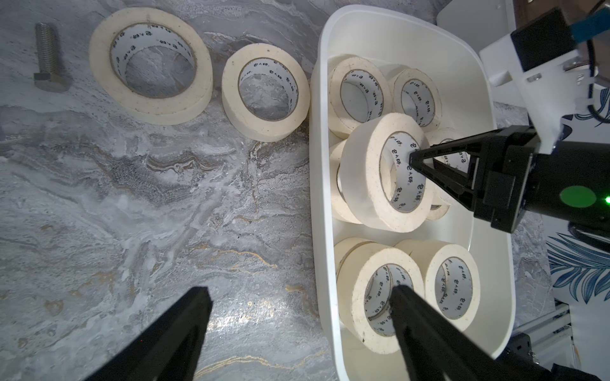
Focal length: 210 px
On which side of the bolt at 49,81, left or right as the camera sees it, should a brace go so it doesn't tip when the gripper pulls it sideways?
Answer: right
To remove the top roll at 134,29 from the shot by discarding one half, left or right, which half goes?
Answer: left
